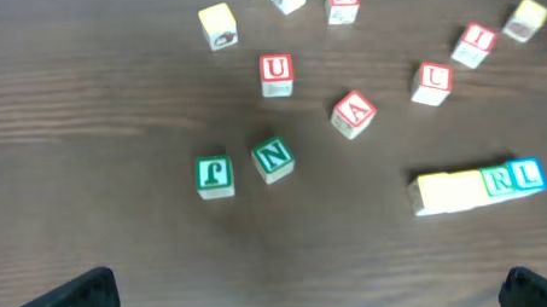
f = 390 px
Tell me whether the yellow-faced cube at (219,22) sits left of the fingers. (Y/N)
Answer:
Y
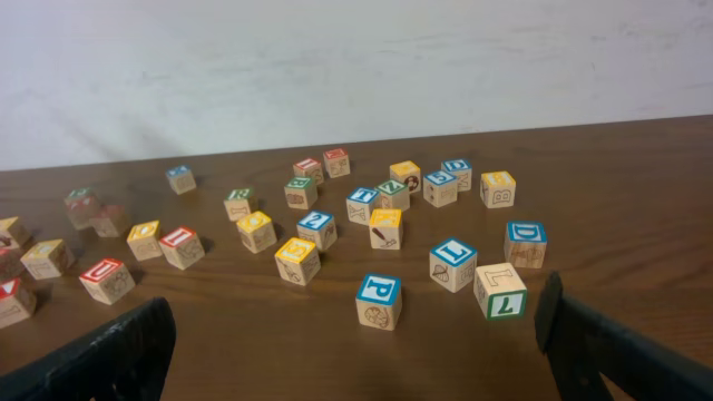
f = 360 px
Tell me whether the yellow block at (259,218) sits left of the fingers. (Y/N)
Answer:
Y
